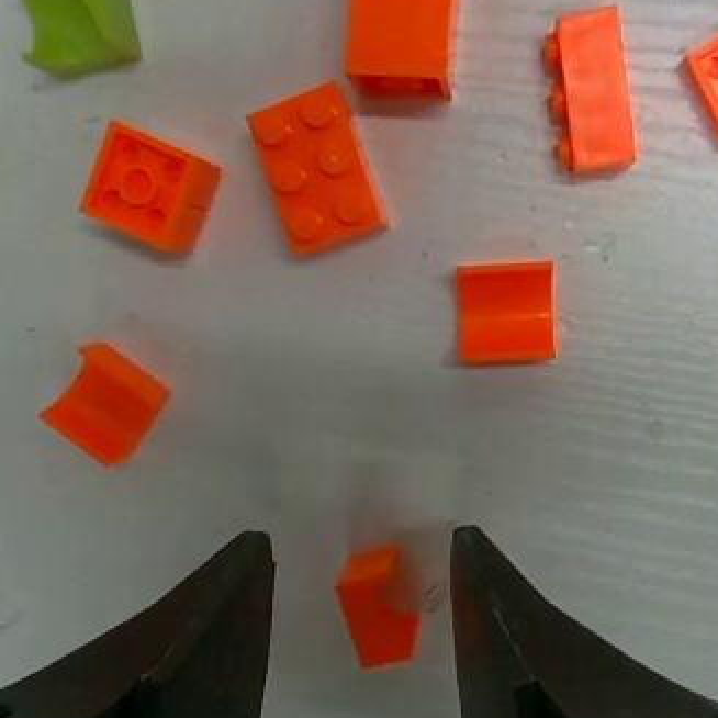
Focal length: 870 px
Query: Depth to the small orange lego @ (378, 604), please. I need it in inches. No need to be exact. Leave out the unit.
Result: 6
